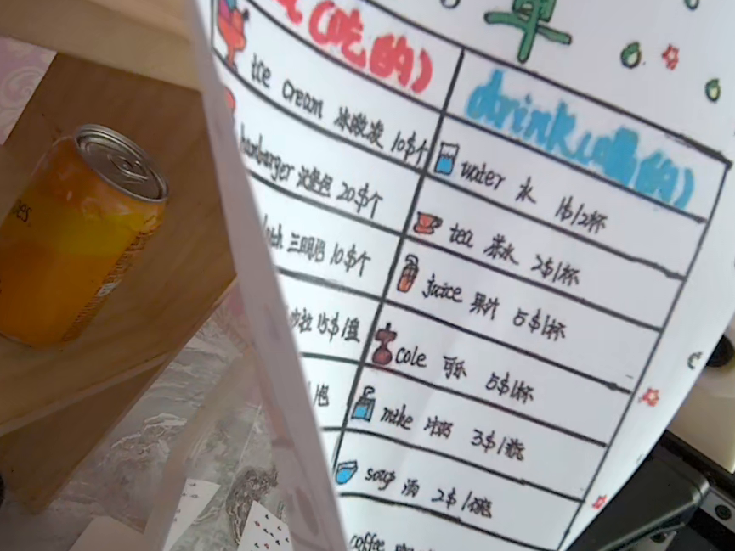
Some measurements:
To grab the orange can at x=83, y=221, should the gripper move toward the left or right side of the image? left
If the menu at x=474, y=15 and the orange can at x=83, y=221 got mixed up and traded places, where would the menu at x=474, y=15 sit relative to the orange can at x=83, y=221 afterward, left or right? left
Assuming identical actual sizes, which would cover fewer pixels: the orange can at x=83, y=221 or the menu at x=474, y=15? the orange can
